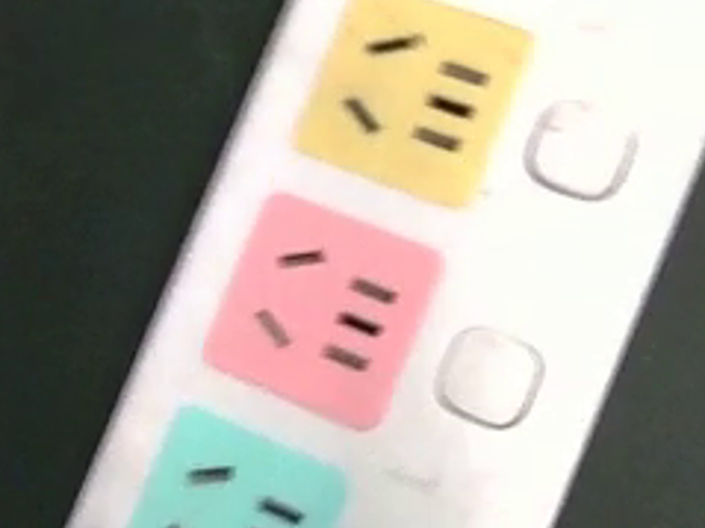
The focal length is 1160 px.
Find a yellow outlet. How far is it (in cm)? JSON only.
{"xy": [417, 84], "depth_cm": 20.7}
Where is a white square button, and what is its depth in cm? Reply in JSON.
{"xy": [488, 373], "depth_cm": 19.7}
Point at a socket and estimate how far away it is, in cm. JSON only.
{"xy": [325, 305], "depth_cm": 20.6}
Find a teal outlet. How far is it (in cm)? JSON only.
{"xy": [234, 526], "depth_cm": 20.5}
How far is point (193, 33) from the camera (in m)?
0.254
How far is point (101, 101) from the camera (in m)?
0.257
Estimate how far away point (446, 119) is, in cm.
20.5
